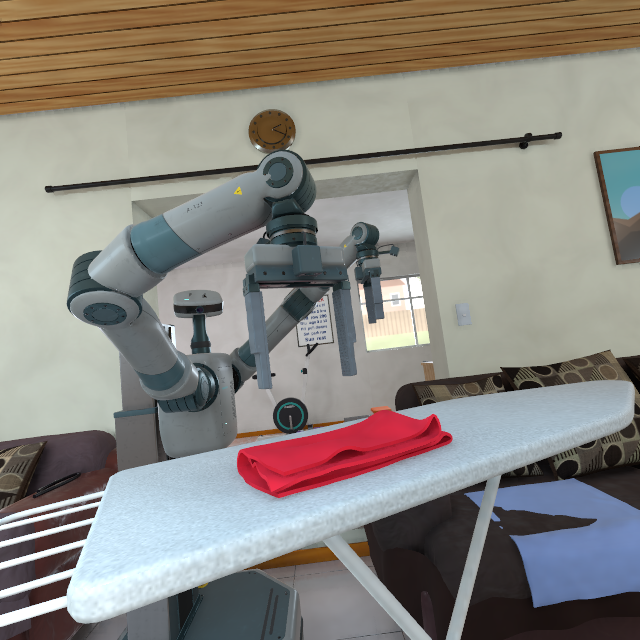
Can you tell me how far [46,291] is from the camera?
1.972 m

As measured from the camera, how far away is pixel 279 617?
1.097 metres

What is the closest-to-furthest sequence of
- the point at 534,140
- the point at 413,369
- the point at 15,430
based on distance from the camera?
the point at 15,430
the point at 534,140
the point at 413,369

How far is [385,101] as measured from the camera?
6.879 feet

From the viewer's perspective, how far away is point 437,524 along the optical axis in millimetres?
1146

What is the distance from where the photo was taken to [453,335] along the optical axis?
6.434 ft

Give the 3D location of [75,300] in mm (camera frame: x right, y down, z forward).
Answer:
(-357, -28, 529)

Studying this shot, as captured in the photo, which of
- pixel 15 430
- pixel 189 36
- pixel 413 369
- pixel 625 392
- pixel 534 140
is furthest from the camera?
pixel 413 369

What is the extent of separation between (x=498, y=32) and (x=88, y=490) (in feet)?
9.626

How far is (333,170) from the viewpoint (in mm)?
2052

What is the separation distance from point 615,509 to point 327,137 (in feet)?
6.796

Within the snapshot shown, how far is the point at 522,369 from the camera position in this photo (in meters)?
1.588

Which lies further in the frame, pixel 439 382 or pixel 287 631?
pixel 439 382

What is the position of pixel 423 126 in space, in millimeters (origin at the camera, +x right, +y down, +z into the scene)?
(594, -1111, 2082)

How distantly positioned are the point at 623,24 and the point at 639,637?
9.065 feet

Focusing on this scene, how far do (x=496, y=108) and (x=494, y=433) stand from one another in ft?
7.279

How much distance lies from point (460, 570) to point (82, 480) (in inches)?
58.17

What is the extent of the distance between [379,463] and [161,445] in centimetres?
85.3

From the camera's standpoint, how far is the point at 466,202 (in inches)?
80.23

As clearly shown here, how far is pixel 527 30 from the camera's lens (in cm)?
191.9

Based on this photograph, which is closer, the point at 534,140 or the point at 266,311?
the point at 534,140

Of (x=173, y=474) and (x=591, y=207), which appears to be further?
(x=591, y=207)

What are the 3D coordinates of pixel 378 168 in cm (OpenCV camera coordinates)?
(33.2, -85.9, 205.5)
